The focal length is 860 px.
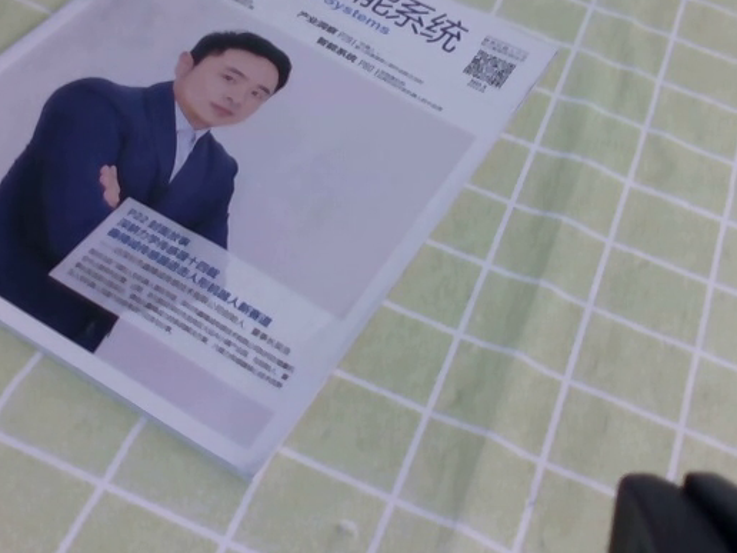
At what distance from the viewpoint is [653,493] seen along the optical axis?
108 mm

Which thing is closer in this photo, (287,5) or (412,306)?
(412,306)

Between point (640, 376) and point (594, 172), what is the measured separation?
0.366 ft

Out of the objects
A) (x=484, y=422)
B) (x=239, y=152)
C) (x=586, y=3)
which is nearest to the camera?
(x=484, y=422)

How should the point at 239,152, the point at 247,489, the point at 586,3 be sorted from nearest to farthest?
the point at 247,489, the point at 239,152, the point at 586,3

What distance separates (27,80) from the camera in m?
0.399

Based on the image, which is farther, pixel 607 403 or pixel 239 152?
pixel 239 152

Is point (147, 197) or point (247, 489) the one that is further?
point (147, 197)

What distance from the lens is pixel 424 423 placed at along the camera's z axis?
337 mm

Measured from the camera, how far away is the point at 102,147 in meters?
0.385

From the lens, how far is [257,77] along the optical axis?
42.6cm

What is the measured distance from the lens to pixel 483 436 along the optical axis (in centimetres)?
33.8

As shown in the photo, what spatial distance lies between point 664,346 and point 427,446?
0.388 feet

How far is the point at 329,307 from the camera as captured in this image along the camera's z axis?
359 millimetres

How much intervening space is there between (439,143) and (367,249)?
0.248 feet

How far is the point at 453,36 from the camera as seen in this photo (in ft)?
1.535

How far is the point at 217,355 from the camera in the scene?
338 mm

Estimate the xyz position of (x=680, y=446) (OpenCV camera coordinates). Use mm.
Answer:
(124, 68, 351)

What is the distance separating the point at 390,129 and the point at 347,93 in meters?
0.030

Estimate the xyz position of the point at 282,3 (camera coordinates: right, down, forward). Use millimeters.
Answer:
(-45, -143, 460)

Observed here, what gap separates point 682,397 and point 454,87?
0.188 m

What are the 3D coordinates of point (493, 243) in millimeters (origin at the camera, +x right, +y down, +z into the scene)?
(56, -15, 394)

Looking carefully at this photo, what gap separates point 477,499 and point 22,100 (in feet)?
0.871
